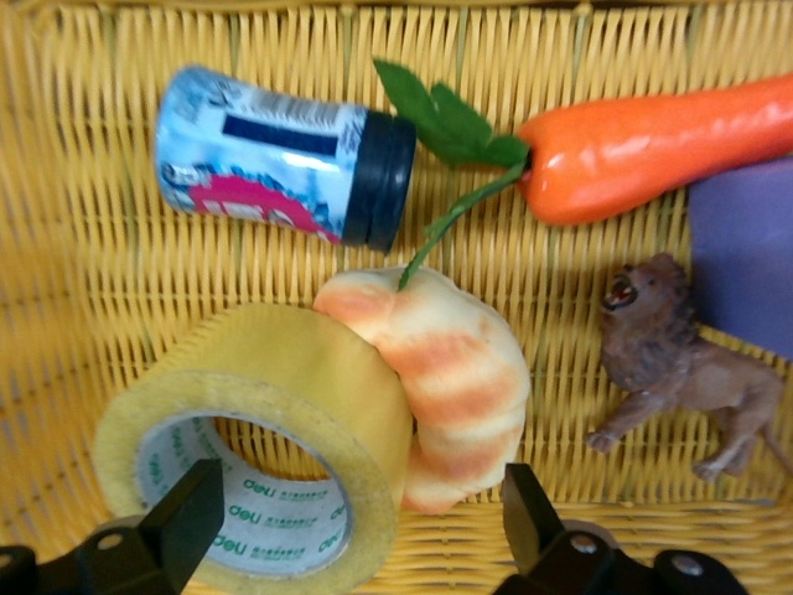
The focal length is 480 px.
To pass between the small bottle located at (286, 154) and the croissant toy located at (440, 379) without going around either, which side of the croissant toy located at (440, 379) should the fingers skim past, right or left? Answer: left
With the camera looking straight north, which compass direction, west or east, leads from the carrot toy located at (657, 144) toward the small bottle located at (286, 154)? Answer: west
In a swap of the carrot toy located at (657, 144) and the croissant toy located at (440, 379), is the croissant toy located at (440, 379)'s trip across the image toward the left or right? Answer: right
